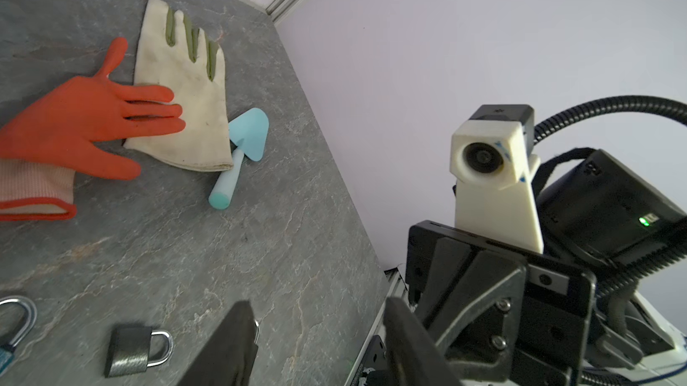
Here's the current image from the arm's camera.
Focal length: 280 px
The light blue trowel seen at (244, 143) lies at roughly 17.5 inches from the camera.
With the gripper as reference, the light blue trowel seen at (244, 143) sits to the left.
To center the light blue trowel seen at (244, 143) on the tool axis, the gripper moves 4.1 inches to the left and 3.7 inches down.
